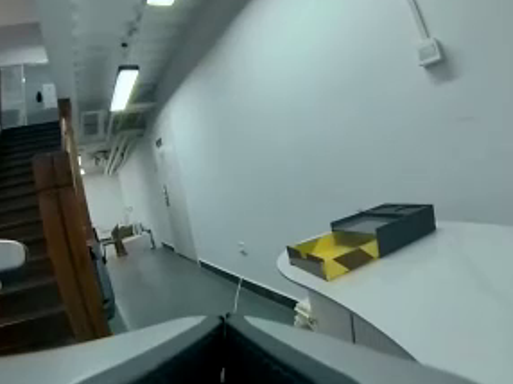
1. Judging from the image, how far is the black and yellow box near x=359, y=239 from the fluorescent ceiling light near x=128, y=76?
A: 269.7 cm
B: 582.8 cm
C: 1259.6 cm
A
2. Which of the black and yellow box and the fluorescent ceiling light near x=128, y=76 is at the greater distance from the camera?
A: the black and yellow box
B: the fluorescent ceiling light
B
